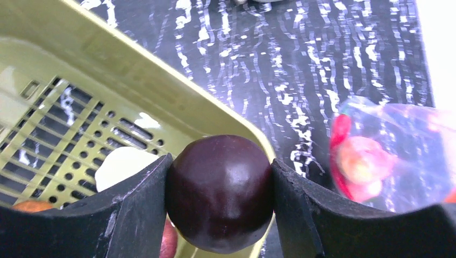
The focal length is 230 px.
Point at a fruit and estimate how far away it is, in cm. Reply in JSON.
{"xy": [219, 196], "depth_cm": 10.7}
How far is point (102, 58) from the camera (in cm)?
24.0
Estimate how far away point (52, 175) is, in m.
0.283
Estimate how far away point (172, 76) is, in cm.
20.6
